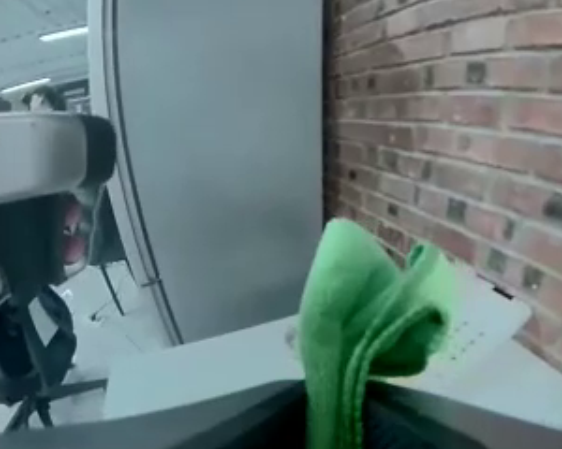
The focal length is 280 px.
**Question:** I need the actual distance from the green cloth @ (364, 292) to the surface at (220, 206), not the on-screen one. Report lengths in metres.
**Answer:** 0.682 m

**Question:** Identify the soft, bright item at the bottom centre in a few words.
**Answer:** A folded green cloth

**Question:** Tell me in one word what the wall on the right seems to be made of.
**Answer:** Brick

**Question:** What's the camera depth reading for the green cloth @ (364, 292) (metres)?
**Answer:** 0.096 m

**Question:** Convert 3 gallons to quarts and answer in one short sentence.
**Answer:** Three gallons is 12 quarts.

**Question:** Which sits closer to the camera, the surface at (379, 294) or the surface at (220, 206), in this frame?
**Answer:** The surface at (379, 294)

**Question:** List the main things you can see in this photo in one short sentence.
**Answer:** I can see a folded green cloth in a gripper, a white table, a large grey panel, a wall and some equipment on the left.

